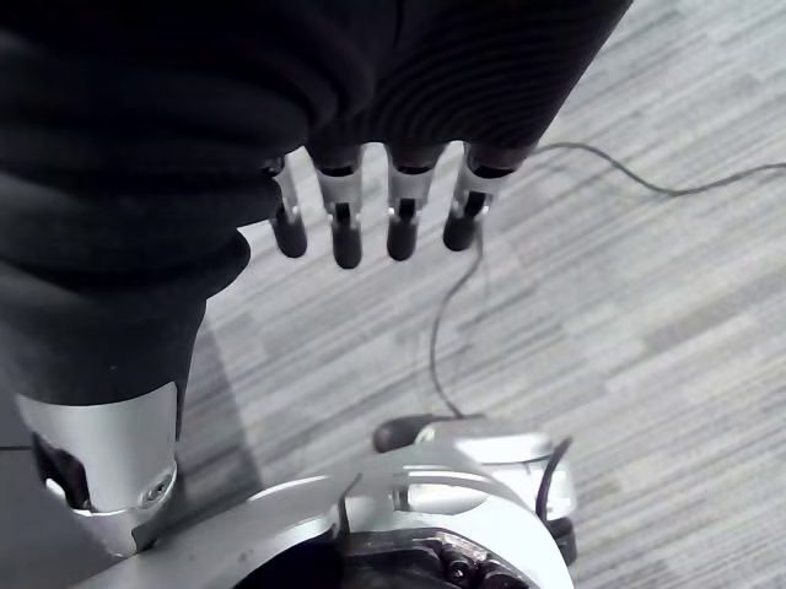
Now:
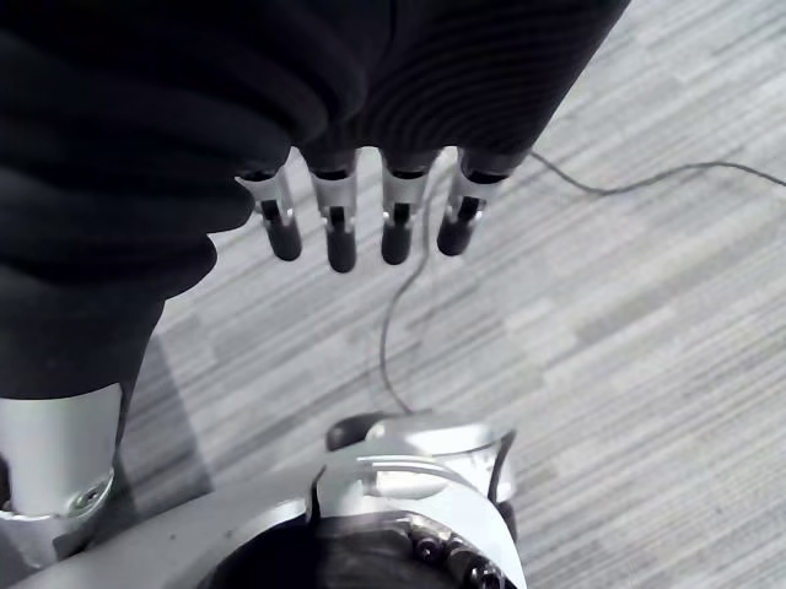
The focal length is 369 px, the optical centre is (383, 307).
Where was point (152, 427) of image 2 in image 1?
[205, 418]
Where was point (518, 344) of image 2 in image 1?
[579, 349]
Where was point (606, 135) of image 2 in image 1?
[675, 133]
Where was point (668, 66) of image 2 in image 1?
[741, 63]
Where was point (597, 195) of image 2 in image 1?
[667, 196]
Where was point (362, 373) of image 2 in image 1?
[411, 374]
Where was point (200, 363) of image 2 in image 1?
[252, 358]
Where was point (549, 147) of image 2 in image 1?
[615, 146]
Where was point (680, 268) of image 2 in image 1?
[760, 273]
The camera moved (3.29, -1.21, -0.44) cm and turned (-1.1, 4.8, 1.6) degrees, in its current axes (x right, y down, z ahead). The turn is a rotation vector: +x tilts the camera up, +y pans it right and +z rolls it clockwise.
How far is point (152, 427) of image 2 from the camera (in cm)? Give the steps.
In image 1: (205, 418)
Lens distortion: small
Without the rotation = (205, 418) rotated by (1.1, -4.8, -1.6) degrees = (170, 421)
Parallax in x = 170 − 152 = 18 px
Pixels from centre = 170 − 383 = -213 px
Depth = (focal length × move right − pixels from centre × move ahead) / parallax = (369 × 3.29 − (-213) × (-0.44)) / 18 = (1214.01 − 93.72) / 18 = 1120.29 / 18 = 62.2 cm
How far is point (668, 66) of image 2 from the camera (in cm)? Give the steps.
In image 1: (741, 63)
Lens distortion: too large to triangulate
Depth by eye ≈ 61.1 cm
